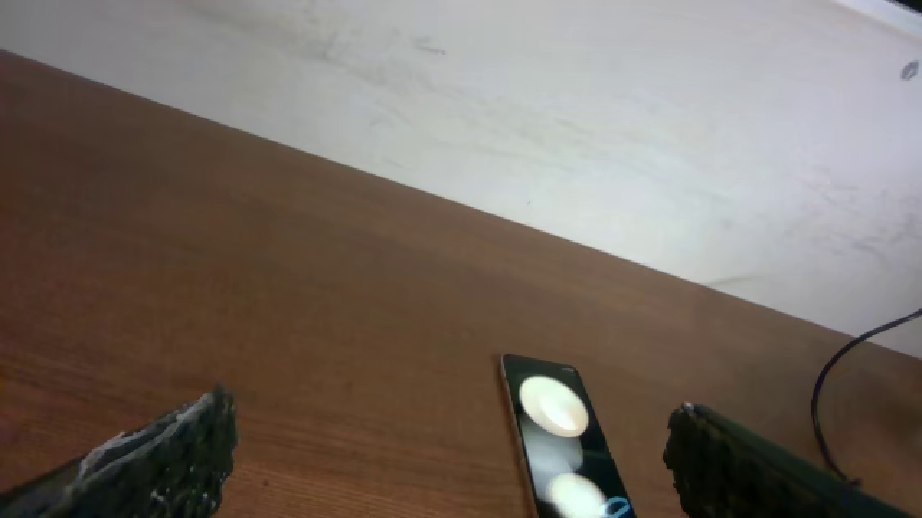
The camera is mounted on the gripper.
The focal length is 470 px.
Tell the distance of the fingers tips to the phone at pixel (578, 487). 24.6 centimeters
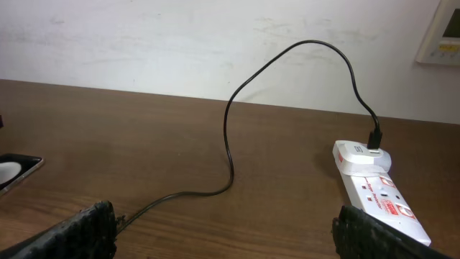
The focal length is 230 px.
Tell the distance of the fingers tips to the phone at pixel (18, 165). 42.4 centimeters
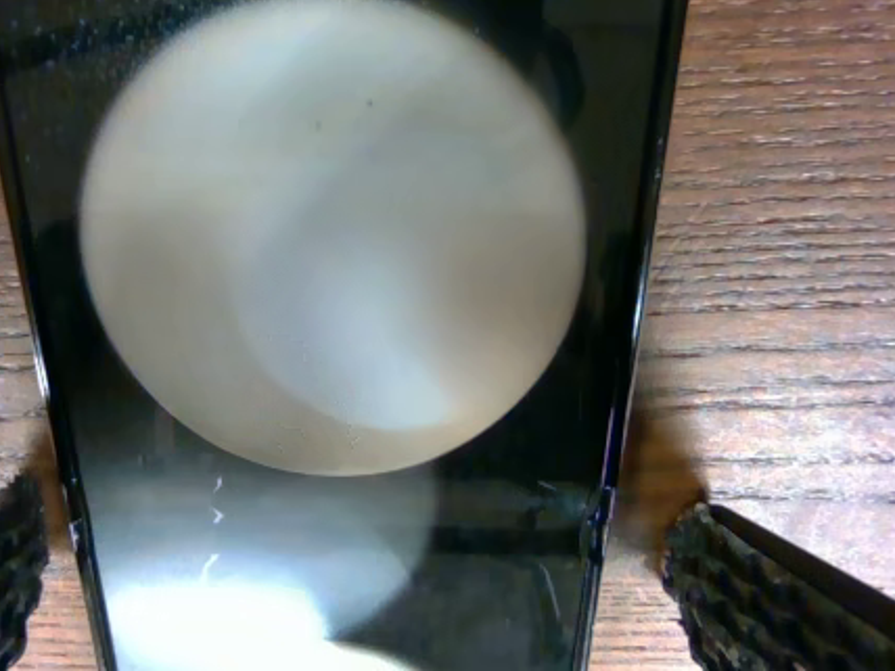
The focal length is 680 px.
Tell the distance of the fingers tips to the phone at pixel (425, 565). 1.0 centimeters
